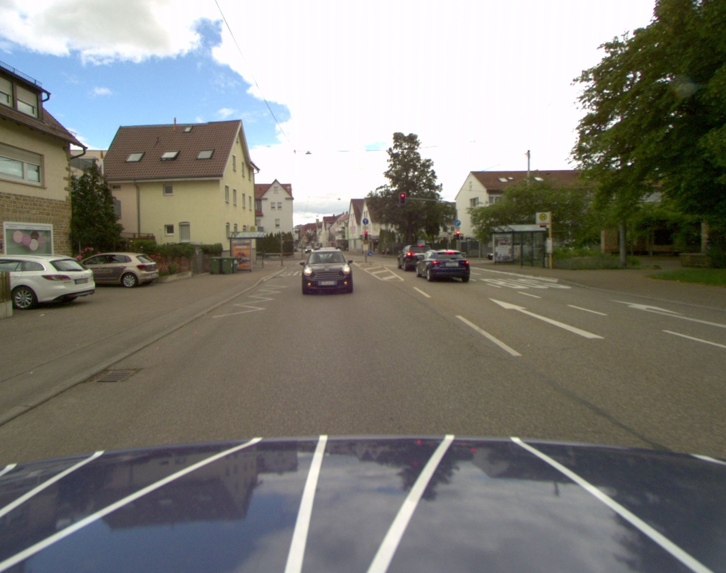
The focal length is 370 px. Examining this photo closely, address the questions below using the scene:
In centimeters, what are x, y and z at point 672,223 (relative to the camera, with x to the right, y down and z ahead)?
(2447, -526, 3250)

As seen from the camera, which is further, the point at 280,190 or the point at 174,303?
the point at 280,190

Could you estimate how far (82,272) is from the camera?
10290 mm

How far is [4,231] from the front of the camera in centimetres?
1294

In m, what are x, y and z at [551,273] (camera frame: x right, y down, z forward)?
(10.74, -0.87, 23.04)

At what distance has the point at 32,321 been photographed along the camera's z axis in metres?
8.44

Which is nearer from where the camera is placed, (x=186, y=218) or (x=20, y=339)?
(x=20, y=339)

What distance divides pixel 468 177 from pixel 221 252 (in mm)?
45884

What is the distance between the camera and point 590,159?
19246 mm

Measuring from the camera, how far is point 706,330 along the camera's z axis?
8.50m

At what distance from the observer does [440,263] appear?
53.3 ft

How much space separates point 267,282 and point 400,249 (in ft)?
145

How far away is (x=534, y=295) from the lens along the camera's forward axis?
47.0 ft

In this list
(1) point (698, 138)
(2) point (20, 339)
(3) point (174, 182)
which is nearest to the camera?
(2) point (20, 339)

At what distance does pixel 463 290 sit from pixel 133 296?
12730 millimetres

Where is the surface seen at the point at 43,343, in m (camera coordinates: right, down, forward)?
(-6.05, 1.09, 6.57)

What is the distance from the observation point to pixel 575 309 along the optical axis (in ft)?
36.4

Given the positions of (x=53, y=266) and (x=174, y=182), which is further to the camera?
(x=174, y=182)

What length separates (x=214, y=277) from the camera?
20.7 m

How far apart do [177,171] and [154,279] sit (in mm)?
14426

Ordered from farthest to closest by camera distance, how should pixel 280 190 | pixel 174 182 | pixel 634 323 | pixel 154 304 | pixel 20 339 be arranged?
pixel 280 190
pixel 174 182
pixel 154 304
pixel 634 323
pixel 20 339

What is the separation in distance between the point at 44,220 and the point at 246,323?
13.5 meters

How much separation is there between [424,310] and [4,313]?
10345mm
